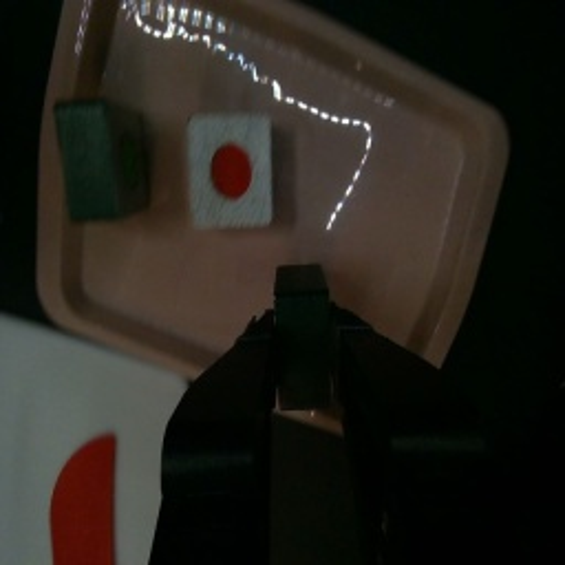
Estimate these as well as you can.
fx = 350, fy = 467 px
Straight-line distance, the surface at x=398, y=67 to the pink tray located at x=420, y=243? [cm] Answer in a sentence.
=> The vector from the surface at x=398, y=67 to the pink tray located at x=420, y=243 has a length of 6.8 cm.
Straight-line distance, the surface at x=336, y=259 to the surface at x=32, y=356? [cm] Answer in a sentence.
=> The vector from the surface at x=336, y=259 to the surface at x=32, y=356 has a length of 17.9 cm.
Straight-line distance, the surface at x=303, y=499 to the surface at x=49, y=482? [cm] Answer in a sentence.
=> The vector from the surface at x=303, y=499 to the surface at x=49, y=482 has a length of 16.0 cm.
